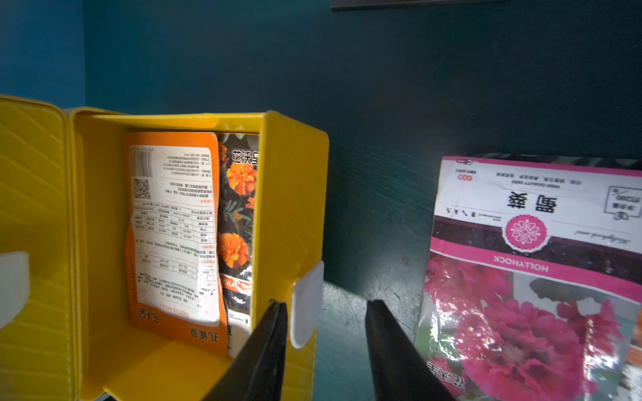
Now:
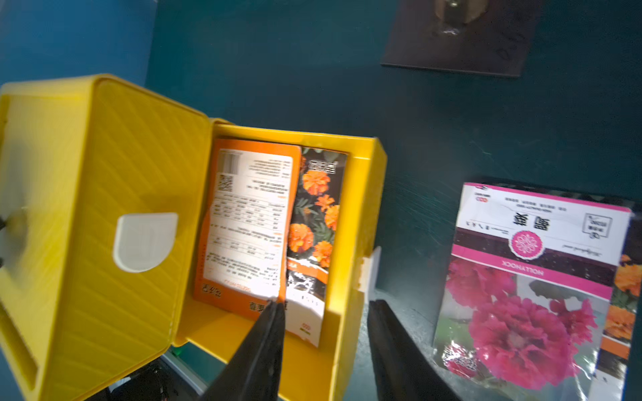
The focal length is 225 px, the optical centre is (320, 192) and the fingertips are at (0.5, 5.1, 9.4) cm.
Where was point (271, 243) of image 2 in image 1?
[202, 258]
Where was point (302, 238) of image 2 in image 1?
[237, 251]
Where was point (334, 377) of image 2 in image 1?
out of view
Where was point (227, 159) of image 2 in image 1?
[138, 159]
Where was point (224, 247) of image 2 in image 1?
[154, 266]
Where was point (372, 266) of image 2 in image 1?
[309, 290]
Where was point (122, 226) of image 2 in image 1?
out of view
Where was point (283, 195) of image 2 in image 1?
[207, 198]
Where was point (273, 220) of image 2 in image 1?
[200, 231]
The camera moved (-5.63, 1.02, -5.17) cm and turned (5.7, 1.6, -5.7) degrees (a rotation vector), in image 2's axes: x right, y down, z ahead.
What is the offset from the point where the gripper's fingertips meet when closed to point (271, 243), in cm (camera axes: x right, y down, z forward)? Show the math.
In image 1: (202, 258)
Lens distortion: small
Without the rotation = (202, 258) rotated by (-5.7, -1.6, 5.7) degrees = (182, 271)
Shift in x = 182 - 271 = -89 px
Pixels from centre = 182 - 320 = -138 px
Depth = (focal length * move right - pixels from centre * move ahead) / shift = (225 * (-5.63) - (-138) * (-5.17)) / (-89) = (-1266.75 - 713.46) / (-89) = -1980.21 / (-89) = 22.2 cm
Right of the camera ≈ -4.8 cm
Down from the camera ≈ 4.7 cm
From the fingertips = (right, down, depth) - fingertips = (-4.8, 4.7, 22.2) - (0.5, 5.1, 9.4) = (-5.3, -0.4, 12.8) cm
Between the fingers? no
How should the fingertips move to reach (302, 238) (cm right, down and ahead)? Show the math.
In image 1: (237, 251)
Lens distortion: small
Without the rotation = (237, 251) rotated by (-5.7, -1.6, 5.7) degrees = (220, 267)
Shift in x = 220 - 302 = -82 px
Pixels from centre = 220 - 320 = -100 px
Depth = (focal length * move right - pixels from centre * move ahead) / shift = (225 * (-5.63) - (-100) * (-5.17)) / (-82) = (-1266.75 - 517) / (-82) = -1783.75 / (-82) = 21.8 cm
Right of the camera ≈ -1.7 cm
Down from the camera ≈ 4.2 cm
From the fingertips = (right, down, depth) - fingertips = (-1.7, 4.2, 21.8) - (0.5, 5.1, 9.4) = (-2.2, -0.9, 12.4) cm
Between the fingers? no
